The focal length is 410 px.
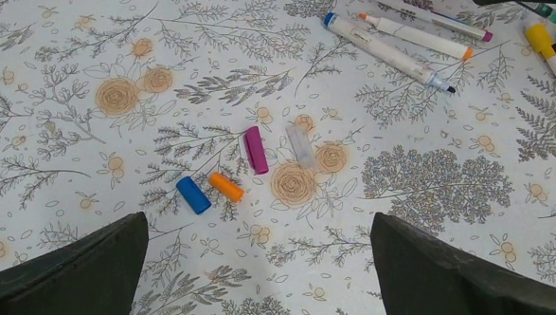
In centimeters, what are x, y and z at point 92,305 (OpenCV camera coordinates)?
(-4.8, 3.8, 10.2)

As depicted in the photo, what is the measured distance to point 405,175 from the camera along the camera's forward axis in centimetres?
36.1

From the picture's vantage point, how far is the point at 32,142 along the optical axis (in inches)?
14.06

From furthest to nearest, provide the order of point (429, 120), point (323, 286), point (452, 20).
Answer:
point (452, 20) → point (429, 120) → point (323, 286)

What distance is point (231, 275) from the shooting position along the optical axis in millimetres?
327

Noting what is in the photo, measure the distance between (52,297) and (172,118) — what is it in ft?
0.980

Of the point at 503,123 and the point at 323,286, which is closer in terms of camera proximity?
the point at 323,286

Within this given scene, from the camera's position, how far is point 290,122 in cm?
37.3

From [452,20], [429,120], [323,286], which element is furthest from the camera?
[452,20]

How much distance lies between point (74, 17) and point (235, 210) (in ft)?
0.835

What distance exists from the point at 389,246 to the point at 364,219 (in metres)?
0.223

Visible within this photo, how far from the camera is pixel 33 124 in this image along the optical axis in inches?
14.27

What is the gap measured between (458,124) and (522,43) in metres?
0.116

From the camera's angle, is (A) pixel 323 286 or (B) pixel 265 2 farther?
(B) pixel 265 2

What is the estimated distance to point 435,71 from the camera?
15.62 inches

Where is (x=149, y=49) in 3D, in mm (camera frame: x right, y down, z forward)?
(-125, -104, 392)

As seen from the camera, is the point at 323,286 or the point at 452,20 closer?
the point at 323,286

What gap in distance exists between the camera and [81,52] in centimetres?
38.9

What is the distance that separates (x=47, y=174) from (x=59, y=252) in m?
0.288

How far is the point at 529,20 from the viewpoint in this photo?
421 millimetres

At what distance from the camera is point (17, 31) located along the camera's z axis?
15.50 inches

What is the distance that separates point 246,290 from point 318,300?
5.8 cm

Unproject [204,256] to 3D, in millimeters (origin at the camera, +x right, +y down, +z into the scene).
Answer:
(-61, 82, 331)
